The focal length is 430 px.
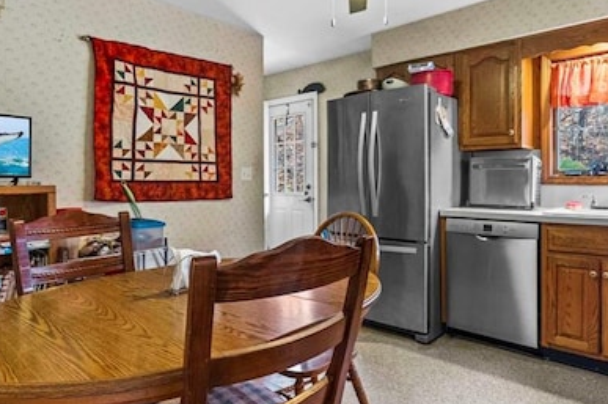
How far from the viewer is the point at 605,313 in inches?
93.2

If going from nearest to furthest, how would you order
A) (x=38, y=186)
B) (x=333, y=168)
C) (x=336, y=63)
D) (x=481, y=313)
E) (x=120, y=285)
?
(x=120, y=285)
(x=38, y=186)
(x=481, y=313)
(x=333, y=168)
(x=336, y=63)

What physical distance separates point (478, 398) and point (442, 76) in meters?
2.25

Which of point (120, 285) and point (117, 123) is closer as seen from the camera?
point (120, 285)

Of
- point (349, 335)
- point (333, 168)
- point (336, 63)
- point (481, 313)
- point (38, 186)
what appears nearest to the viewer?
point (349, 335)

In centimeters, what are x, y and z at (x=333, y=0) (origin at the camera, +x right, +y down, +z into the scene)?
(23, -152, 316)

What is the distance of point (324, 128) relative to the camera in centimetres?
505

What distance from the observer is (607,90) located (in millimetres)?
2768

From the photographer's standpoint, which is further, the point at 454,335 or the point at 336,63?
the point at 336,63

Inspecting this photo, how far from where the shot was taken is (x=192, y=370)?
768 mm

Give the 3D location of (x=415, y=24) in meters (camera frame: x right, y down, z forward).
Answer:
(0.96, -1.52, 3.56)

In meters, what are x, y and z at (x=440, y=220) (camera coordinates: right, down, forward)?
(1.00, 0.13, 3.08)

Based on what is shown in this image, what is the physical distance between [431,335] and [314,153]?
2.70 m

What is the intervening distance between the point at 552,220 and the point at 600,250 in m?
0.30

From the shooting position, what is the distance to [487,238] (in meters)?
2.83

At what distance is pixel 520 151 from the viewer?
10.3ft

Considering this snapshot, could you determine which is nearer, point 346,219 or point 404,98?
point 346,219

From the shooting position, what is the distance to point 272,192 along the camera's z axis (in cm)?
560

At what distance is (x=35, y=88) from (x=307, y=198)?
9.94 ft

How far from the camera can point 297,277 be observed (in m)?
0.84

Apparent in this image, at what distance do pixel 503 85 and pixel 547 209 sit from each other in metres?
0.96

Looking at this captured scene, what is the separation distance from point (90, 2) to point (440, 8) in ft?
8.33

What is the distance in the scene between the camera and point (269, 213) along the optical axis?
18.4ft
